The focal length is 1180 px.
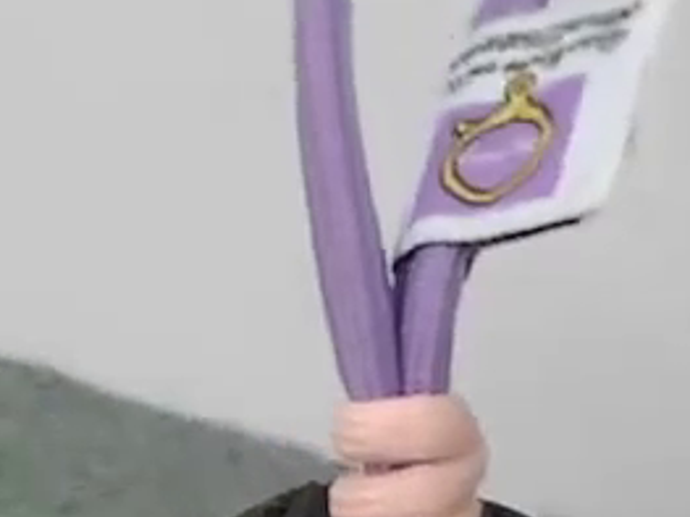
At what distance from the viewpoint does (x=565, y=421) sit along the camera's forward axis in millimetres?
389

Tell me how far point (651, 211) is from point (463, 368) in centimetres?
9.6

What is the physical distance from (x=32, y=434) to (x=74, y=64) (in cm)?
14.9

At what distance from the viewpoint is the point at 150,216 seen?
408 millimetres

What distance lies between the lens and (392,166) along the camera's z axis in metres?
0.35

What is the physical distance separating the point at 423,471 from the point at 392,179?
0.24m

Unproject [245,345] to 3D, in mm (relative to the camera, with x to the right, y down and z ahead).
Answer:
(-35, 31, 428)

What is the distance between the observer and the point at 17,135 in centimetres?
41.1

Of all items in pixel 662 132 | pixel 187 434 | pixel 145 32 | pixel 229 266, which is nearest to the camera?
pixel 662 132

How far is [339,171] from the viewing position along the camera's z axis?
0.398ft

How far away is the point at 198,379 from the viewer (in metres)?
0.45

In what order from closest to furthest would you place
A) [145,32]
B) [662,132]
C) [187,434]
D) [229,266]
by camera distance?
[662,132] → [145,32] → [229,266] → [187,434]

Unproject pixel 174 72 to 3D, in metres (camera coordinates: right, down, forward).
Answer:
(-0.051, -0.056, 0.366)

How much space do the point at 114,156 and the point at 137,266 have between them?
4.6 centimetres

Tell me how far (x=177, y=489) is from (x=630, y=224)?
19.8 centimetres

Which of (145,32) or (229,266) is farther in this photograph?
(229,266)

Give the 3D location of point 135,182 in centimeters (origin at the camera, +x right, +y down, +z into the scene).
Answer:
(-6.9, -2.5, 40.2)

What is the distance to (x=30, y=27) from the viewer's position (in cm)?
37.9

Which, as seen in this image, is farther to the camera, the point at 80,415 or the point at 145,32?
the point at 80,415

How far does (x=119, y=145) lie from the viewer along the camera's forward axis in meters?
0.39

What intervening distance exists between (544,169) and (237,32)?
24.7 cm

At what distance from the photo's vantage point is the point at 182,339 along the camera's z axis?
0.44 meters
